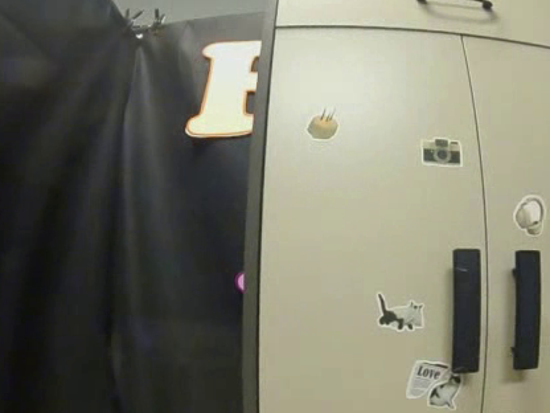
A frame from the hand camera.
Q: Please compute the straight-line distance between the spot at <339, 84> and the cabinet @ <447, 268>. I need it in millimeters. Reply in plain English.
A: The real-world distance between the spot at <339, 84> and the cabinet @ <447, 268> is approximately 269 millimeters.
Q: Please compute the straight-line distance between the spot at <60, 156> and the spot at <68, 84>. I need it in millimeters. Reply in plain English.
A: The real-world distance between the spot at <60, 156> and the spot at <68, 84> is approximately 167 millimeters.
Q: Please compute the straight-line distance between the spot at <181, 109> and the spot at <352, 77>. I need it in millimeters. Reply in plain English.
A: The real-world distance between the spot at <181, 109> and the spot at <352, 77> is approximately 589 millimeters.
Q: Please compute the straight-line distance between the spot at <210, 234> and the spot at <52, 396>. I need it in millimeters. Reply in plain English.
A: The real-world distance between the spot at <210, 234> and the spot at <52, 396> is approximately 496 millimeters.
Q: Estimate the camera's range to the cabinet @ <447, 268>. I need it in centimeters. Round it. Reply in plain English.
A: Looking through the camera, the cabinet @ <447, 268> is about 41 centimeters away.
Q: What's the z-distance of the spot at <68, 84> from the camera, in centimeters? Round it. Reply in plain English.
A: The camera sees the spot at <68, 84> at a depth of 74 centimeters.
